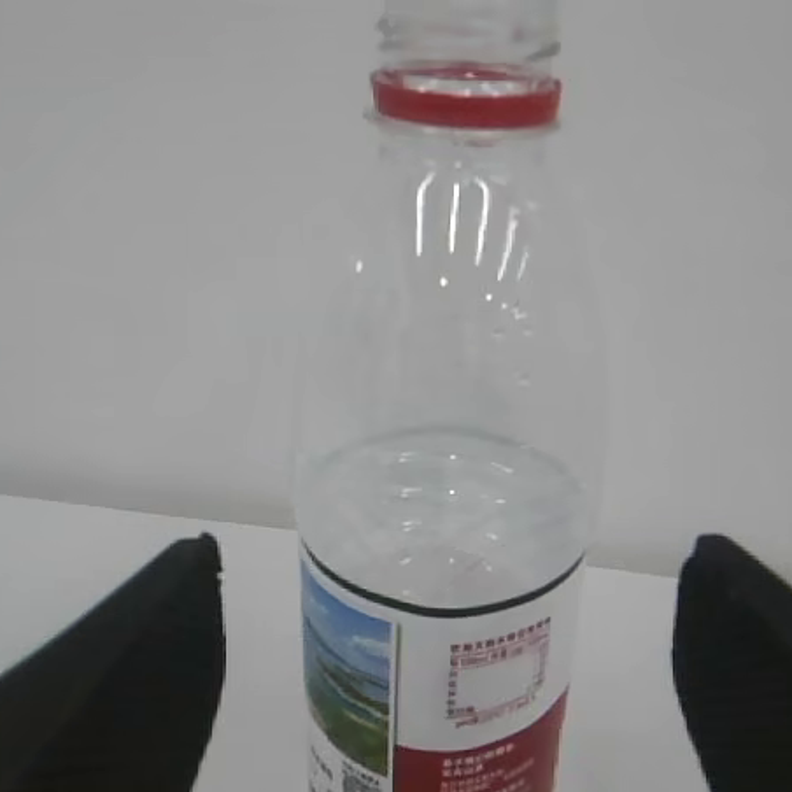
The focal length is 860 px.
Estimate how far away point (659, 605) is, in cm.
34.7
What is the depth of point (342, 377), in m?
0.36
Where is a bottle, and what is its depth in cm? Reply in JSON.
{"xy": [433, 726], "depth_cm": 16.8}
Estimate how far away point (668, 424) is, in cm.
35.3
